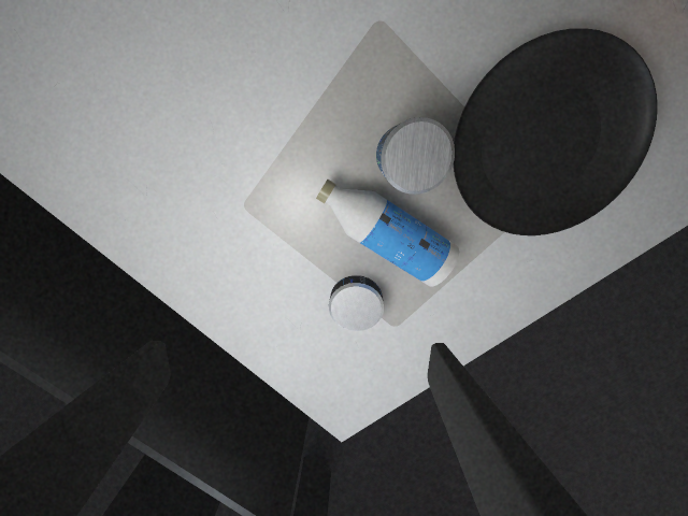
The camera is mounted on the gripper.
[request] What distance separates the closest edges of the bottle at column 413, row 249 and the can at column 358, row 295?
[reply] 2.0 in
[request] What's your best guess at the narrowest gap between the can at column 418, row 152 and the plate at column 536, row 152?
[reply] 0.8 in
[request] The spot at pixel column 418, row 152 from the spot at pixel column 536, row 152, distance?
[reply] 8.0 in
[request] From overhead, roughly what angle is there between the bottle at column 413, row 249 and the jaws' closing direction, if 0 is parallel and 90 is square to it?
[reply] 30°
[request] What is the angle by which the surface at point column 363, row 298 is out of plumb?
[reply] 90°
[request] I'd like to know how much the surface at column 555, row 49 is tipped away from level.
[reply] 27°
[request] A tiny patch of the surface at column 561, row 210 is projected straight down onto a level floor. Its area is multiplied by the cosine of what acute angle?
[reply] 25°
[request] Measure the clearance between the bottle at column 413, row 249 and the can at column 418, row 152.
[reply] 0.9 in
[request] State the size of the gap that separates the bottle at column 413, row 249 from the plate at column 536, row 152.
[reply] 1.8 in
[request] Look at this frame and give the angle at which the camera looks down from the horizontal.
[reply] 69°
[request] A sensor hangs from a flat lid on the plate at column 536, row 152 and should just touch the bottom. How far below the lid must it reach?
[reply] 0.9 in
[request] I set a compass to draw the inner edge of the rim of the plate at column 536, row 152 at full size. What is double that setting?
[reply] 9.1 in
